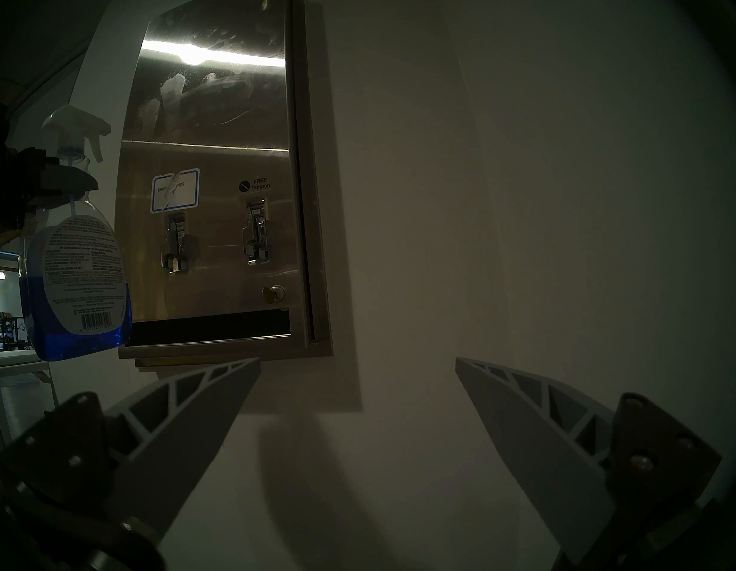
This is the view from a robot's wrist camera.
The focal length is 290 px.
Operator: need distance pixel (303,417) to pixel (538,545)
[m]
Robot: Roughly 0.418 m.
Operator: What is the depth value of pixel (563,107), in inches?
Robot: Around 15.8 in.
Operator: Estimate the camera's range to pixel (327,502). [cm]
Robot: 39.0 cm.
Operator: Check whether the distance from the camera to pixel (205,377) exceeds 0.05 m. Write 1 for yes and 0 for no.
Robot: 1
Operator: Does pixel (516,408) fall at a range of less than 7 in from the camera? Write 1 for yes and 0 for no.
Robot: 1
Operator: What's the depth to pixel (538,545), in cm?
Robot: The camera is 35.5 cm from pixel (538,545).
